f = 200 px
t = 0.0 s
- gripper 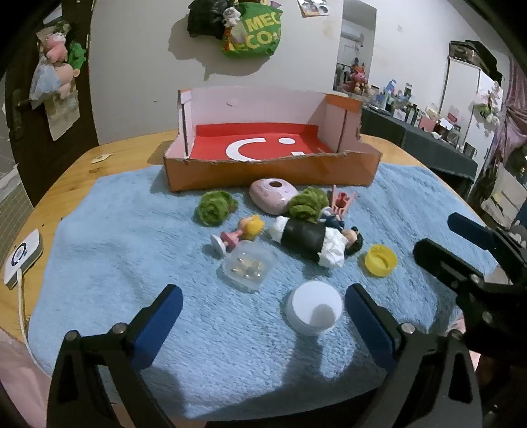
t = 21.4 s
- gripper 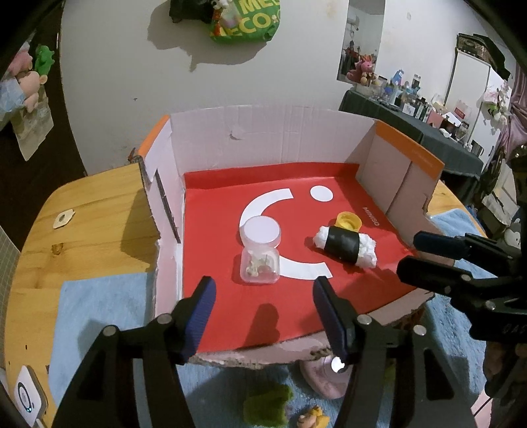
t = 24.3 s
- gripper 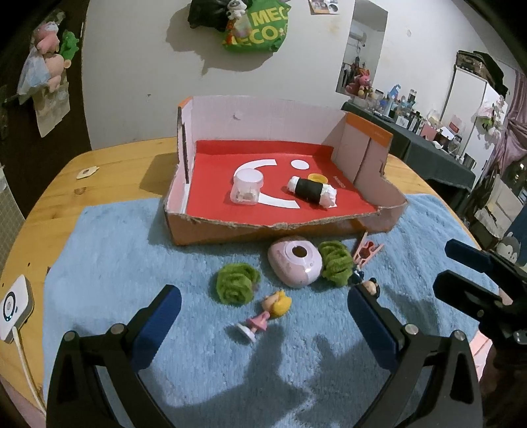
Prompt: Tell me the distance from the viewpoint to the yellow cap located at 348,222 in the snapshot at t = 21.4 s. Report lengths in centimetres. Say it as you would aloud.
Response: twenty-two centimetres

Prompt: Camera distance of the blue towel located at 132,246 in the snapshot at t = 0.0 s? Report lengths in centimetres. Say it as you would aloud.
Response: sixteen centimetres

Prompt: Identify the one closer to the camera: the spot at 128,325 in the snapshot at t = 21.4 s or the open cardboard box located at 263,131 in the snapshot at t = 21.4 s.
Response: the spot at 128,325 in the snapshot at t = 21.4 s

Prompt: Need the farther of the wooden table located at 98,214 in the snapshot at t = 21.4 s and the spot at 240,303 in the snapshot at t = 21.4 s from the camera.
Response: the wooden table located at 98,214 in the snapshot at t = 21.4 s

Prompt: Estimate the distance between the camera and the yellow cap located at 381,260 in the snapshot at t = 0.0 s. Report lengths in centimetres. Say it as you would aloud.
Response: sixteen centimetres

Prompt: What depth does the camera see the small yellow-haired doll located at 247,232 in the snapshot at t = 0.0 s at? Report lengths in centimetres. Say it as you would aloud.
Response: seventeen centimetres

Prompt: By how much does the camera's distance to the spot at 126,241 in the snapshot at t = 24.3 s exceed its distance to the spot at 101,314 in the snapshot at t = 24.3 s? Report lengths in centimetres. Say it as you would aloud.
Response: six centimetres

